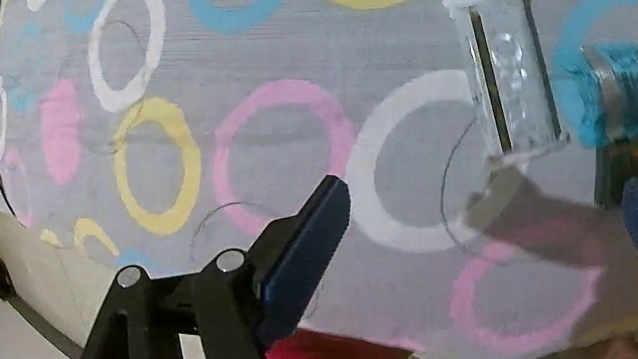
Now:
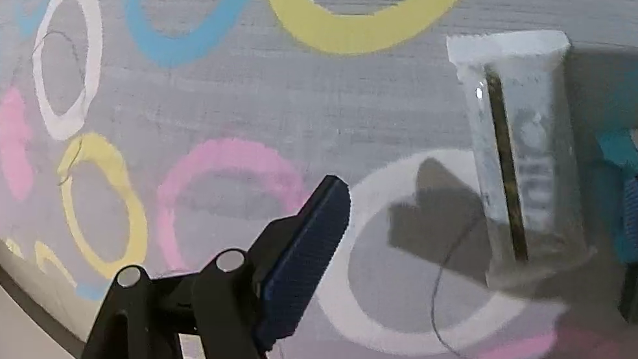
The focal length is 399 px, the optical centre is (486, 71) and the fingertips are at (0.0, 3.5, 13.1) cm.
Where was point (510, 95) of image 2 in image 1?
[487, 24]
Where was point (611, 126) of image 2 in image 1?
[566, 45]
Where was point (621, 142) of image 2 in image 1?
[575, 56]
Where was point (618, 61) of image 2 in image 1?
[566, 0]
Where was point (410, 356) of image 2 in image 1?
[424, 253]
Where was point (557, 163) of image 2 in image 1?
[526, 69]
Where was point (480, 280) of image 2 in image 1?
[478, 171]
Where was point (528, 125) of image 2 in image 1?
[501, 43]
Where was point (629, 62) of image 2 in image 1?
[575, 1]
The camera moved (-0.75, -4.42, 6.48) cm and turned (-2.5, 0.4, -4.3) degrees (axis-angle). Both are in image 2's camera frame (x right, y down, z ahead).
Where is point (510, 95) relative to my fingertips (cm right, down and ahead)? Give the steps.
Match in image 1: (487, 24)
Lens distortion: small
Without the rotation = (487, 24) rotated by (2.5, -0.4, 4.3) degrees = (488, 6)
Disparity in y = 6 - 95 = -89 px
Pixels from centre = 6 - 71 = -65 px
Depth = (focal length · move down - pixels from centre · move ahead) / disparity = (399 · (-4.42) - (-65) · 6.48) / (-89) = (-1763.58 - (-421.2)) / (-89) = -1342.38 / (-89) = 15.1 cm
Right of the camera = (x - centre x) · depth / focal length = (510 - 486) · 15.1 / 399 = 0.9 cm
Down from the camera = (y - centre y) · depth / focal length = (95 - 71) · 15.1 / 399 = 0.9 cm
Offset = (right, down, depth) - fingertips = (0.9, 0.9, 15.1) - (0.0, 3.5, 13.1) = (0.9, -2.6, 2.0) cm
Would closing now pinch that exact spot? no
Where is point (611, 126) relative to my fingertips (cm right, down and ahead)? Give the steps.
Match in image 1: (566, 45)
Lens distortion: small
Without the rotation = (566, 45) rotated by (2.5, -0.4, 4.3) degrees = (566, 34)
Disparity in y = 34 - 126 = -92 px
Pixels from centre = 34 - 71 = -37 px
Depth = (focal length · move down - pixels from centre · move ahead) / disparity = (399 · (-4.42) - (-37) · 6.48) / (-92) = (-1763.58 - (-239.76)) / (-92) = -1523.82 / (-92) = 16.6 cm
Right of the camera ≈ 5.4 cm
Down from the camera ≈ 2.3 cm
Offset = (right, down, depth) - fingertips = (5.4, 2.3, 16.6) - (0.0, 3.5, 13.1) = (5.4, -1.2, 3.5) cm
Would closing now pinch that exact spot? no
